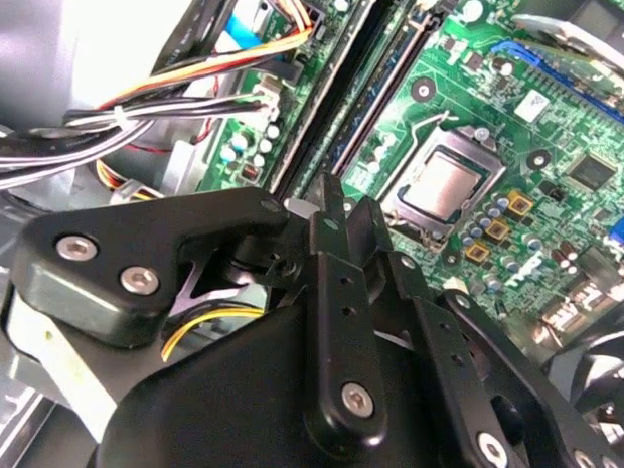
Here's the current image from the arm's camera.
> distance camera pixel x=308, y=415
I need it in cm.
6.5 cm
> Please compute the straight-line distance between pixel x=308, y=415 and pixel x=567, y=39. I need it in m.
0.139 m
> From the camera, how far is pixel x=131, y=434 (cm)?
5.3 cm
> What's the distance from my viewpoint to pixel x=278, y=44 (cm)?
15.2 cm
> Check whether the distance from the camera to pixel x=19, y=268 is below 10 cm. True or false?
true
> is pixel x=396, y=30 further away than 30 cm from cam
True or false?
false
